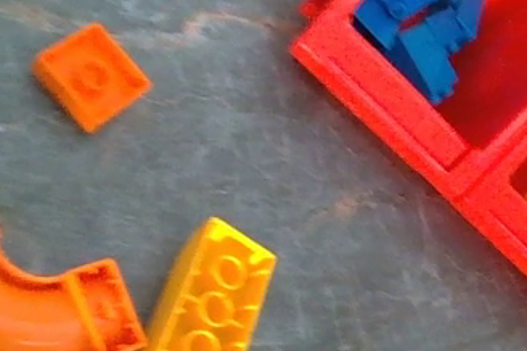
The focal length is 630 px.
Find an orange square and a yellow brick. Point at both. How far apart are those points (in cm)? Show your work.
Orange square: at (87, 73), depth ≈ 24.1 cm
Yellow brick: at (204, 317), depth ≈ 22.7 cm
Difference in the image plane ≈ 10.3 cm
Depth difference = 24.1 - 22.7 = 1.4 cm
Distance = √(difference in the image plane² + depth difference²) = √(10.3² + 1.4²) = 10.4 cm
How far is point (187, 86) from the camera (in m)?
0.281
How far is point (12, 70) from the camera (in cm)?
23.1
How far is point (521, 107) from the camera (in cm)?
32.9
